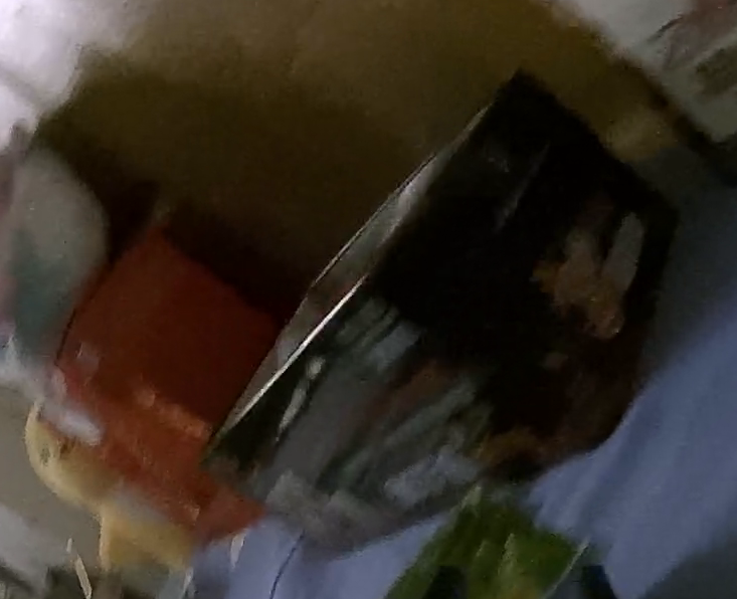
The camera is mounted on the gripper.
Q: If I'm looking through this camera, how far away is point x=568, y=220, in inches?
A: 9.3 inches.
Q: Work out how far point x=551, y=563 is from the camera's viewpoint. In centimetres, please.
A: 18.0 centimetres or so.
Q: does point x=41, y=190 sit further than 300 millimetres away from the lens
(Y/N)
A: Y
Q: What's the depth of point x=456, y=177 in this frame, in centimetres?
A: Maybe 22.0 centimetres.
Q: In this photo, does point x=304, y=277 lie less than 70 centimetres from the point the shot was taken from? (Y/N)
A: Y
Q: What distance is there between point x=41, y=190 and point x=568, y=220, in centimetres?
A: 38.1 centimetres or so.
